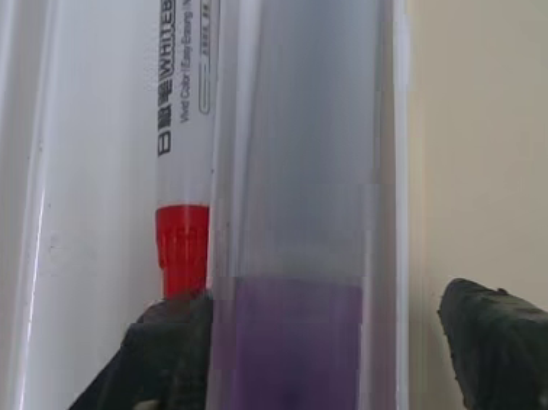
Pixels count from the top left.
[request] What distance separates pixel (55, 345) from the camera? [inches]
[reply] 4.8 in
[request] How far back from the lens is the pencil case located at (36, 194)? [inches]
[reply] 5.1 in
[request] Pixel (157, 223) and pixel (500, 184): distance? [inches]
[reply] 2.9 in
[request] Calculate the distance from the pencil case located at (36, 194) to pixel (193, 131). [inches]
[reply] 1.7 in
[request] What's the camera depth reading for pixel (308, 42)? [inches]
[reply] 5.1 in
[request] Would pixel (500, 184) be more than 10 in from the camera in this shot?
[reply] nope
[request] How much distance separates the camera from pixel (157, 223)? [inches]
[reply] 4.5 in
